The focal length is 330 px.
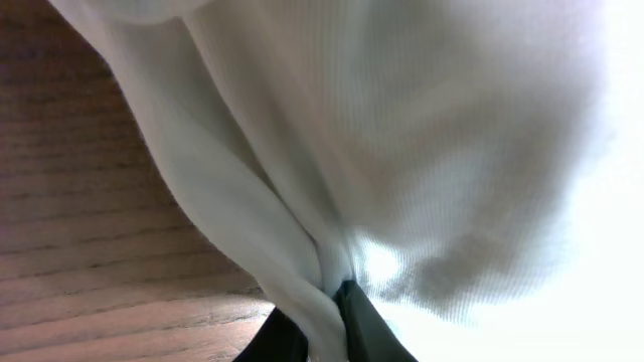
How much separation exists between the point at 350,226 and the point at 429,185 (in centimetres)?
2.4

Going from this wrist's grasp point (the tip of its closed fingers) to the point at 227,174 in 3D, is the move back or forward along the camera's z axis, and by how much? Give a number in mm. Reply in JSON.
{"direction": "back", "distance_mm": 19}

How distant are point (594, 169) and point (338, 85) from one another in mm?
82

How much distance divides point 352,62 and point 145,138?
0.047 metres

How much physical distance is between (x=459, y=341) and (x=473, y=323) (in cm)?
1.1

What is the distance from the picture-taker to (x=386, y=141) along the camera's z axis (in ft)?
0.261

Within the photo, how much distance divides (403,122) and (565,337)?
0.128 meters

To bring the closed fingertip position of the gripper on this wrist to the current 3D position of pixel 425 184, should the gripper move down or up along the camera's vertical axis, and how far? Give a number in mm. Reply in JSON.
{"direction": "up", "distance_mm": 33}

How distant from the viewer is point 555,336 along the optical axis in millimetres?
134

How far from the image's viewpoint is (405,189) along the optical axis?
0.279 feet

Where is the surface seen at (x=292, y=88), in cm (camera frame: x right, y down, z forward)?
(-0.7, -2.0, 7.1)

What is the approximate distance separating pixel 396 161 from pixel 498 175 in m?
0.032

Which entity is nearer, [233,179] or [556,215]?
[233,179]

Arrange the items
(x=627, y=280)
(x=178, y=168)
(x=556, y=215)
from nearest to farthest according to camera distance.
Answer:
(x=178, y=168)
(x=556, y=215)
(x=627, y=280)

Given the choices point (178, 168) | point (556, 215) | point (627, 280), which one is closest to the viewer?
point (178, 168)

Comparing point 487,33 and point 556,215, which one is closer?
point 487,33

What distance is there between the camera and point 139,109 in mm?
66

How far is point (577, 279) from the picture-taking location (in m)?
0.116

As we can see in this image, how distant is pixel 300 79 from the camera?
7.0 cm

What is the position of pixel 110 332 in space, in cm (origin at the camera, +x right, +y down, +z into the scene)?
(-5.8, 4.1, 8.7)

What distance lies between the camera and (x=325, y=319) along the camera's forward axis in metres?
0.076

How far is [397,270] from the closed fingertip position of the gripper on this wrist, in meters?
0.024

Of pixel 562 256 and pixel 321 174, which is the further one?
pixel 562 256

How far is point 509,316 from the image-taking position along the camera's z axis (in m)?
0.117

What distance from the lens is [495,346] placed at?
0.419 ft

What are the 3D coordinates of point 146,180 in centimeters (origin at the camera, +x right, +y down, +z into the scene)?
(-4.0, 0.0, 7.2)

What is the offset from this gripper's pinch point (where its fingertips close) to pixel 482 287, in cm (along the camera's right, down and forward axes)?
(5.2, 0.1, 1.0)
